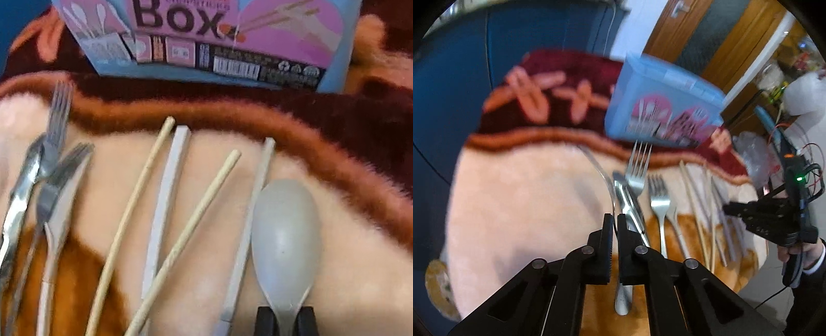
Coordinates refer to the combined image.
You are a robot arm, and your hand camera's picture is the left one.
- Give me the range from the camera to the spoon @ column 286, row 237. (Unit: cm)
= 11.5
- Give me the range from the camera to the spot at pixel column 125, row 142. (Unit: cm)
= 17.9
- Give me the range from the camera to the spot at pixel column 376, row 95. (Unit: cm)
= 17.3
- Give me the range from the camera to the spot at pixel column 65, row 296. (Unit: cm)
= 14.4
- Give me the range from the camera to the spot at pixel column 309, row 28. (Unit: cm)
= 13.2
- Give me the range from the camera to the spot at pixel column 387, row 273. (Unit: cm)
= 10.8
- From where this photo was taken, how far away is the spot at pixel column 235, row 208, in cm?
= 14.1
- Report the depth value at the spot at pixel column 314, row 265. (Unit: cm)
= 11.2
